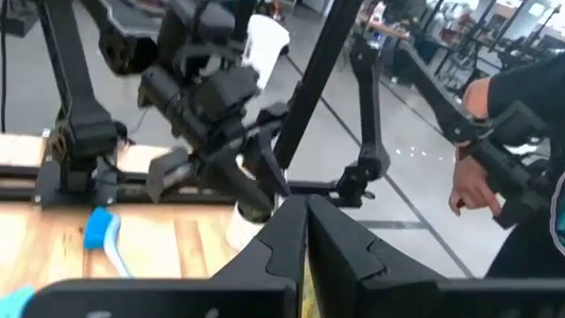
<question>For this image, determine the depth of the surface at (460, 31). In metres, please.</question>
<answer>4.63 m</answer>
<question>For this image, determine the depth of the surface at (329, 112). In metres, please.</question>
<answer>3.69 m</answer>
<question>For this image, determine the depth of the surface at (19, 105). In metres, please.</question>
<answer>2.04 m</answer>
<question>For this image, determine the depth of the surface at (312, 9). In metres, please.</question>
<answer>5.99 m</answer>
